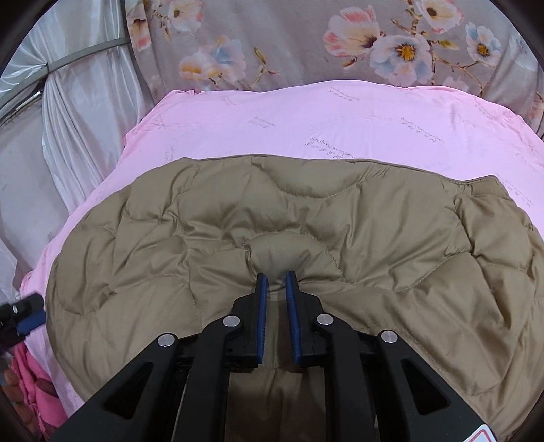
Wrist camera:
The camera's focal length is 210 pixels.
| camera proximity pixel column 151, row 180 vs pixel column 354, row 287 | Pixel column 354, row 287 |
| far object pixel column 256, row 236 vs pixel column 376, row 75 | Pixel column 376, row 75 |
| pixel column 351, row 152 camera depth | 0.29 meters |
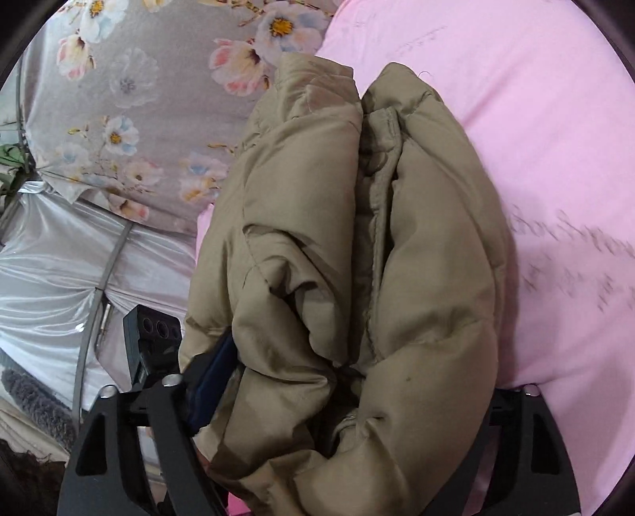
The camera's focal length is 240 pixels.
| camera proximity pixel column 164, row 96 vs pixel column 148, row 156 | Pixel column 164, row 96 |
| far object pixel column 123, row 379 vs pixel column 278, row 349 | Pixel column 123, row 379 |
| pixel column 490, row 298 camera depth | 0.06 meters |
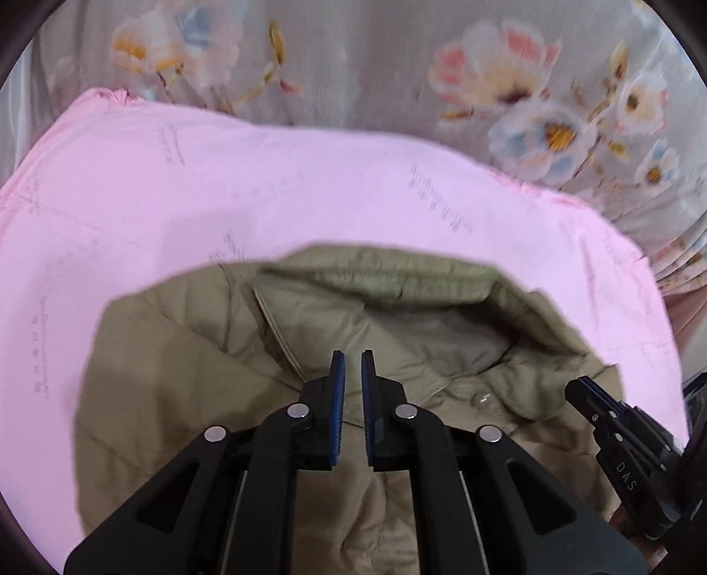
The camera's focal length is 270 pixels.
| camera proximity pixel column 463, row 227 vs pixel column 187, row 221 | Pixel column 187, row 221 |
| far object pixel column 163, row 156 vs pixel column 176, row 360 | Pixel column 163, row 156 |
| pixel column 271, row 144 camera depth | 0.32 meters |
